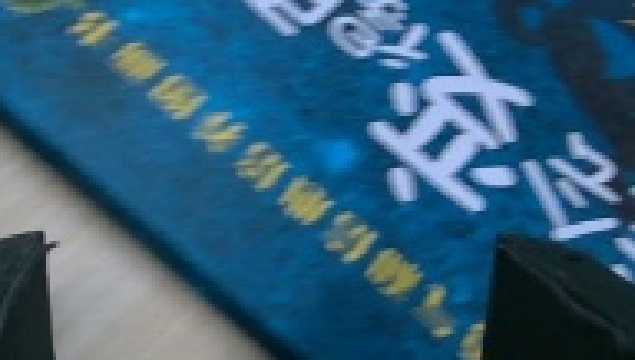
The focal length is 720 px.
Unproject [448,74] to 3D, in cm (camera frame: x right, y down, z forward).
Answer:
(2.8, -2.3, 16.8)

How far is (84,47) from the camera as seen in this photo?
0.449 feet

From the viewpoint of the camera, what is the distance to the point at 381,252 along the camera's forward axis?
13.7cm

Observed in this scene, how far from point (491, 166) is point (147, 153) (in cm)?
7.3

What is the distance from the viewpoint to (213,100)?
142 mm

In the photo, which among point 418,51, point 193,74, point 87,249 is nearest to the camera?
point 87,249

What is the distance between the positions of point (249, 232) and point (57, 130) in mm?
39

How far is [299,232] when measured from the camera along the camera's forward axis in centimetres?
13.3

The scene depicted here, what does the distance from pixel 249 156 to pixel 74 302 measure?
0.142 feet

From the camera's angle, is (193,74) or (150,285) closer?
(150,285)

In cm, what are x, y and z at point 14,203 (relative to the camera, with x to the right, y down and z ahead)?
(-5.3, 0.4, 11.9)

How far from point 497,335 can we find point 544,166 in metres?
0.07

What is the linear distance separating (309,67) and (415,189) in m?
0.03

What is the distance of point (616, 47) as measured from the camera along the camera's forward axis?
0.19 meters

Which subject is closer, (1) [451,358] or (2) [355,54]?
(1) [451,358]

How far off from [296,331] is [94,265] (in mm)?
36

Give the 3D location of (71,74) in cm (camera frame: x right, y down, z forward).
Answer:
(-4.7, -2.0, 13.3)

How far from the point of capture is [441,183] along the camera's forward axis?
0.15 m

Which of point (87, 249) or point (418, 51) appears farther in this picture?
point (418, 51)

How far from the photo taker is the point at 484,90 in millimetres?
170

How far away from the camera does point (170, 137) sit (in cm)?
13.3

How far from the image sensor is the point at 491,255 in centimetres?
13.9

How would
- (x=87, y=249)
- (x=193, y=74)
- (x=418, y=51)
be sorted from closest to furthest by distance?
1. (x=87, y=249)
2. (x=193, y=74)
3. (x=418, y=51)
